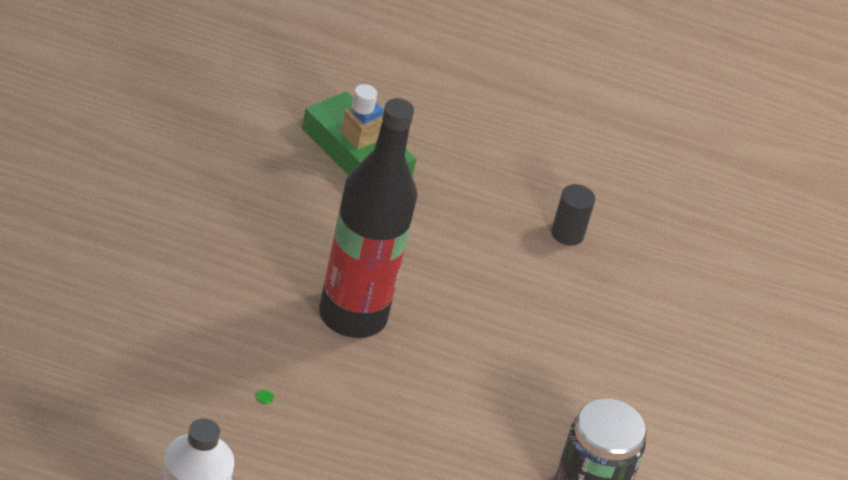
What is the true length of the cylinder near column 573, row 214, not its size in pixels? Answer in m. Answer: 0.07 m or so.
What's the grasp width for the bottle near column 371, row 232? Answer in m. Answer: Approximately 0.07 m.
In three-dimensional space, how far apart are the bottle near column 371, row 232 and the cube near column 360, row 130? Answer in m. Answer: 0.28 m
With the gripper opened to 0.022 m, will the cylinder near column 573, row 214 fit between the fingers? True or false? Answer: False.
